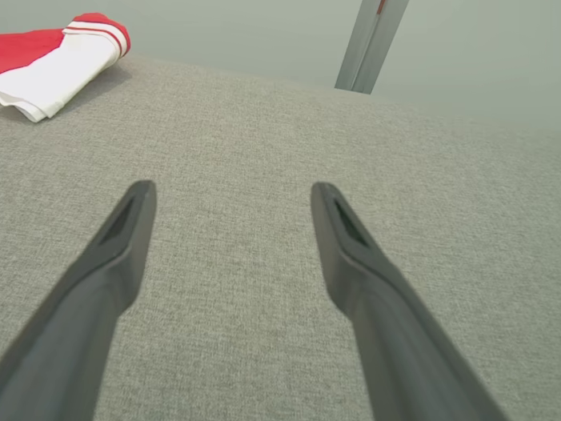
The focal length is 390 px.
**Question:** Pixel (x=73, y=363) to pixel (x=265, y=291), how far? Use inches.
**Answer:** 6.2 inches

**Question:** The garment at pixel (x=57, y=77) to pixel (x=14, y=97), how far? Use inches.
**Answer:** 1.6 inches

**Question:** Pixel (x=35, y=2) to pixel (x=532, y=139), how far? Use inches.
**Answer:** 32.1 inches

**Question:** Pixel (x=466, y=304) to pixel (x=390, y=81), how far? Use inches.
**Answer:** 24.6 inches

**Question:** What's the z-distance of pixel (x=265, y=291) from the camera? Use inches.
**Answer:** 8.5 inches

**Question:** I want to know how far pixel (x=532, y=139) is from the camera. Use inches.
**Answer:** 18.0 inches

**Question:** Does the camera see pixel (x=14, y=97) from a shorter distance than pixel (x=73, y=363)?
**Answer:** No

